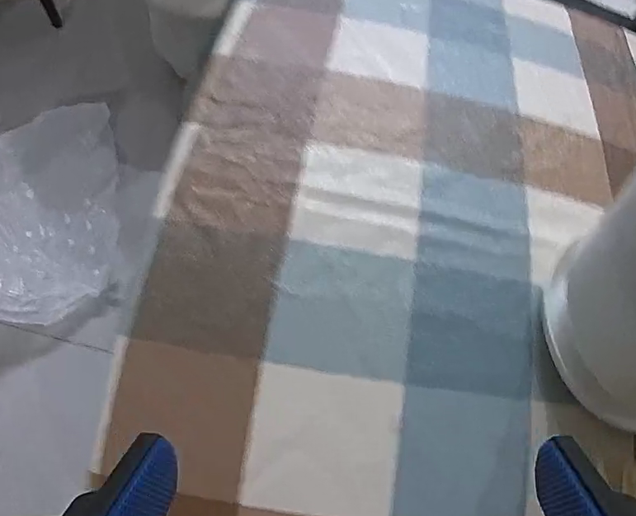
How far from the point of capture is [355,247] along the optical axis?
0.249 meters

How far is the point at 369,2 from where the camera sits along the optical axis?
1.133ft

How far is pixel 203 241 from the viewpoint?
0.798 ft

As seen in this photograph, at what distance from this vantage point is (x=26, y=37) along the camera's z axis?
2.625ft

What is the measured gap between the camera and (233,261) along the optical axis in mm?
240

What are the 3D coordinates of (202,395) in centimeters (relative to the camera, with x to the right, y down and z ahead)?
(-5.0, 5.8, 21.0)

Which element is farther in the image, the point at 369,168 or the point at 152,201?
the point at 152,201

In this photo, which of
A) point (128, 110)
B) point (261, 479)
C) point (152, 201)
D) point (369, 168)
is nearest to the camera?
point (261, 479)

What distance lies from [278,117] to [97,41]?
70.2cm

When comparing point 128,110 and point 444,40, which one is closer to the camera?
point 444,40

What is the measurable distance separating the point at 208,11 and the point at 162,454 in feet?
1.972

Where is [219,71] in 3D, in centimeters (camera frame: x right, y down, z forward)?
(-6.2, -11.7, 29.8)

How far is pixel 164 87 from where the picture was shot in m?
0.736

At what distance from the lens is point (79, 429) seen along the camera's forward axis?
51.4cm

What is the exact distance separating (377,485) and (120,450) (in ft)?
0.366

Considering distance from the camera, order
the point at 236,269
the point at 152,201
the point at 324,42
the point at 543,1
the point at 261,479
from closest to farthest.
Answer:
the point at 261,479 → the point at 236,269 → the point at 324,42 → the point at 543,1 → the point at 152,201

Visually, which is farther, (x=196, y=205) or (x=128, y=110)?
(x=128, y=110)

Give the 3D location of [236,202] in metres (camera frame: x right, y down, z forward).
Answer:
(-0.041, -0.028, 0.255)

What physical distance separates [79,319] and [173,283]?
15.97 inches

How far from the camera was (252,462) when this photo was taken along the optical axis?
198mm

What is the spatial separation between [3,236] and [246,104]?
0.479 meters

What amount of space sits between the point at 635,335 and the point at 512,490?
9.0 centimetres

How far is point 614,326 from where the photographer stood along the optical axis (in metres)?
0.174
